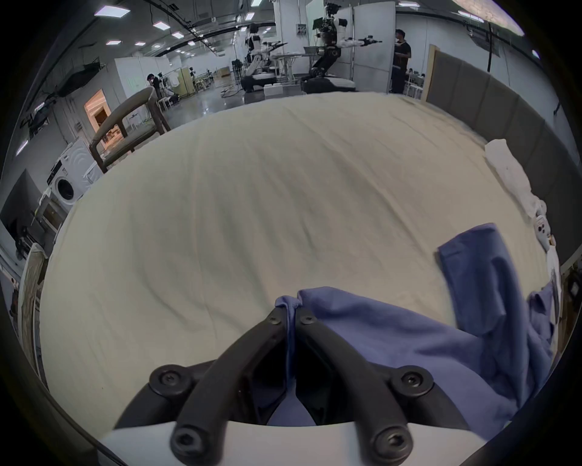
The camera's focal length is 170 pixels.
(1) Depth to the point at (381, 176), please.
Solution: It's about 19.6 cm away.
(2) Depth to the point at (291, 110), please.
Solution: It's about 35.7 cm away.
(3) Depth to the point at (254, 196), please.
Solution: It's about 18.7 cm away.
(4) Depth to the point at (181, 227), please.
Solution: It's about 17.1 cm away.
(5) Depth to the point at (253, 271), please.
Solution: It's about 13.9 cm away.
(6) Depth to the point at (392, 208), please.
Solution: It's about 16.7 cm away.
